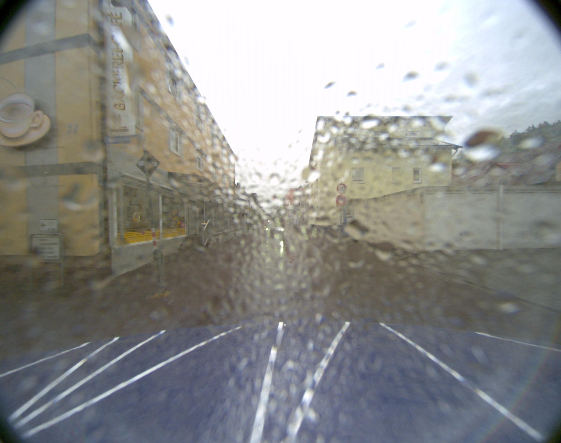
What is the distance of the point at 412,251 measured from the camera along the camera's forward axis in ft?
25.6

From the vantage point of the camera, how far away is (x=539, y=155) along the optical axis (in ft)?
76.1

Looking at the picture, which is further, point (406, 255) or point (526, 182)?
point (526, 182)

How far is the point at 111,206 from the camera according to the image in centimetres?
580

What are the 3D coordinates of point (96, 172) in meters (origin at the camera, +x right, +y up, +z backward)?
(-5.00, 1.37, -5.32)

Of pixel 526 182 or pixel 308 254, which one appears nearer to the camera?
pixel 308 254

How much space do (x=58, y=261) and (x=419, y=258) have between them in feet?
36.2

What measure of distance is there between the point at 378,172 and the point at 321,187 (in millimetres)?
4983

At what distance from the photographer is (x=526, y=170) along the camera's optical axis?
2303 centimetres

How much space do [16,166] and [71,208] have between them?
2.18 metres

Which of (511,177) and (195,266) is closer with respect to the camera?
(195,266)

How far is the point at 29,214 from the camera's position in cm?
540

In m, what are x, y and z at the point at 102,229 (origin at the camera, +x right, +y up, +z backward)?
(-4.87, -0.16, -5.37)

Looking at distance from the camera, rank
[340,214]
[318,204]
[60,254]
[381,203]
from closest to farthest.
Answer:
[60,254], [381,203], [340,214], [318,204]

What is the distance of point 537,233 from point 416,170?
406 inches

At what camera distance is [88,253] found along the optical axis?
16.8ft

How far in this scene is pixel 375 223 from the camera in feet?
34.7

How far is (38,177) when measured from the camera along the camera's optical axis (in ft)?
17.5

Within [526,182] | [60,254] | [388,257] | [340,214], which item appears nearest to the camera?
[60,254]

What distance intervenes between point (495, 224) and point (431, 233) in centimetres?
251

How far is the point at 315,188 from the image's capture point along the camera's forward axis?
21757mm

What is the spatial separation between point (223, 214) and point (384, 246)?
47.4 ft

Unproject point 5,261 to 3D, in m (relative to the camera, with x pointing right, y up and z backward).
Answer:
(-7.85, -1.07, -5.61)
